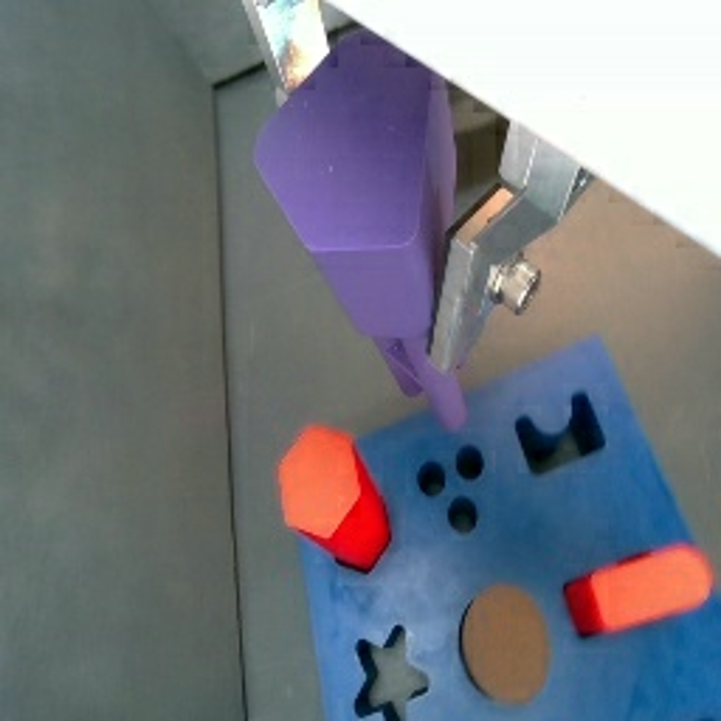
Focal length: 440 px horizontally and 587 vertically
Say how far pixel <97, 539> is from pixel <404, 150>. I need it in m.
My estimate is 0.290 m.

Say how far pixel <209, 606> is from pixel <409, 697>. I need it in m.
My estimate is 0.152 m.

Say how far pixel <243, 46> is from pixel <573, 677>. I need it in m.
My estimate is 0.567 m.

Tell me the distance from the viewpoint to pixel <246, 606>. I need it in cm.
34.3 cm from the camera.

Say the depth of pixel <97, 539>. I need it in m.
The camera is 0.297 m from pixel <97, 539>.

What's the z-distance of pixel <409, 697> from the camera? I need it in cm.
Pixel <409, 697> sits about 28.7 cm away.

